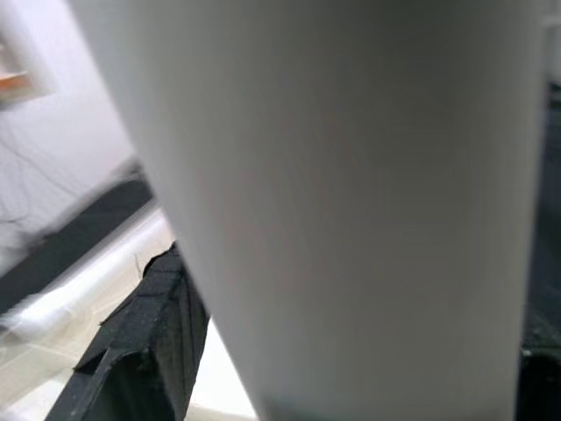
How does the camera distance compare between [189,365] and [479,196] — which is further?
[189,365]

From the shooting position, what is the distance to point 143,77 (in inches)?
1.99

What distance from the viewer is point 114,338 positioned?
61 mm

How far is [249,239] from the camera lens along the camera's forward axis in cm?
5.5

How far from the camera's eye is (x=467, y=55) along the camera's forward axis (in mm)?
44

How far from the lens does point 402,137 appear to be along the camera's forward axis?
0.045 metres

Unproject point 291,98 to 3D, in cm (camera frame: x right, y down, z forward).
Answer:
(0.2, -1.4, 4.5)

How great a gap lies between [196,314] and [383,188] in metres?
0.050

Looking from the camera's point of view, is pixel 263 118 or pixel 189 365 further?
pixel 189 365

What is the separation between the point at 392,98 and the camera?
0.145ft

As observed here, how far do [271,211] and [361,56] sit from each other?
0.024 meters

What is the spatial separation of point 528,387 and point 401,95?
56mm

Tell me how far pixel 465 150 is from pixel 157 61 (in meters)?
0.044

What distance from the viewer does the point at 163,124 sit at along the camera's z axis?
0.173ft

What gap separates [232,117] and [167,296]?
0.124ft

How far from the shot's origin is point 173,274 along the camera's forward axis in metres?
0.072

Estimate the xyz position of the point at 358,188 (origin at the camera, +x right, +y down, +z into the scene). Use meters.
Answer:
(0.011, -0.002, 0.047)

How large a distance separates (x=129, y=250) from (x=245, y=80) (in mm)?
357

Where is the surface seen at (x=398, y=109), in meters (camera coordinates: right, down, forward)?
(0.015, -0.012, 0.045)

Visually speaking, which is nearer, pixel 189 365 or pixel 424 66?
pixel 424 66

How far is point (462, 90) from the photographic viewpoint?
4.5 cm
